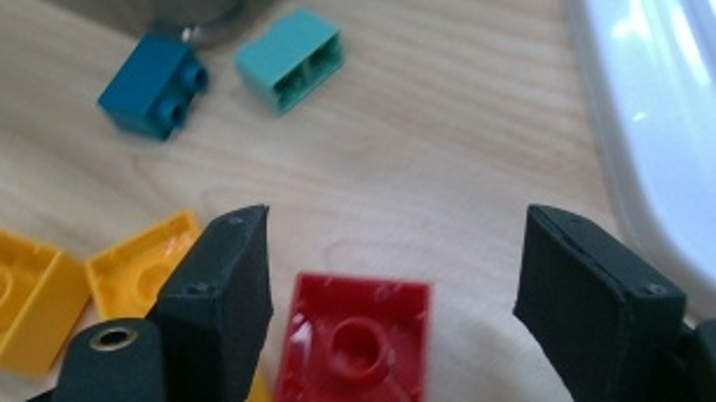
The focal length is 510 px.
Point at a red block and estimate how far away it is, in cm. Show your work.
Position in the image: (354, 358)
Endpoints: (284, 344), (424, 357)
Span in pixels = √((424 - 284)² + (357 - 344)²) = 141 px
Actual span ≈ 3.4 cm
Distance from the camera = focal length × actual span / span in pixels = 510 × 3.4 / 141 = 12.3 cm
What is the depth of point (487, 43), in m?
0.176
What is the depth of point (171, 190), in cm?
16.3
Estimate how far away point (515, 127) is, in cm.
15.9
